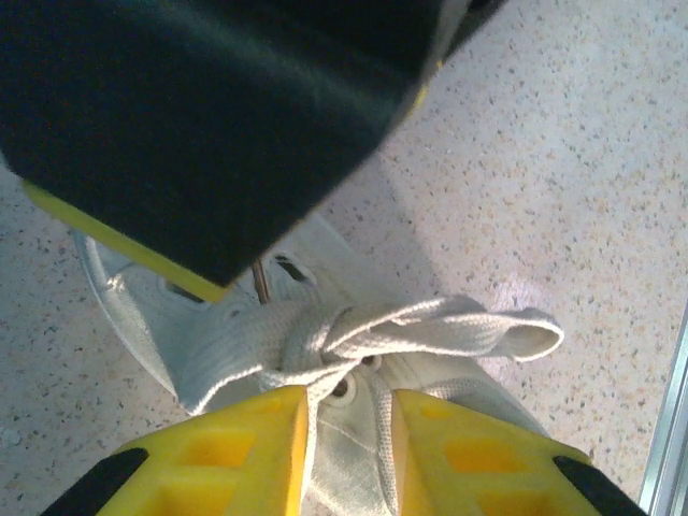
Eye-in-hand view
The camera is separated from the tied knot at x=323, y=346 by 11.4 centimetres.
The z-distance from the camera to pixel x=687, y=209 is 26.2 centimetres.
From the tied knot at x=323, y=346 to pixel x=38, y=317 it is 15.4 centimetres.
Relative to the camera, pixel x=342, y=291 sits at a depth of 14.4 centimetres.
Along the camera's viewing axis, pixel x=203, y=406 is 13.2 centimetres out.
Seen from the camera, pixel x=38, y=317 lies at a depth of 18.9 centimetres.
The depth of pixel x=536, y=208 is 24.5 centimetres.
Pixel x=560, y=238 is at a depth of 24.2 centimetres.
